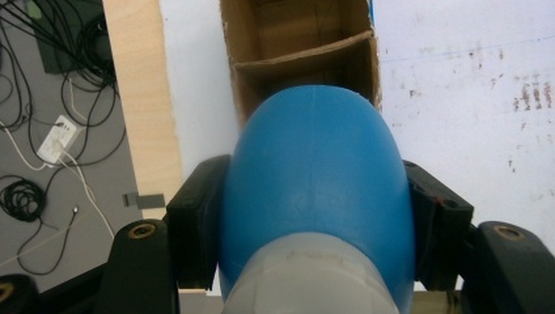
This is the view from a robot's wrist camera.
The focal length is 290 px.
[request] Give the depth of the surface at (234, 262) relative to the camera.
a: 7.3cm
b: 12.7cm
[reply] a
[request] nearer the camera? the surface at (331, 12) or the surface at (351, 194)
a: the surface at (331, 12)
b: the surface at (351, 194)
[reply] b
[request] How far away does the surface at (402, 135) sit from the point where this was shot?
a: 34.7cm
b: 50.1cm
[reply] a
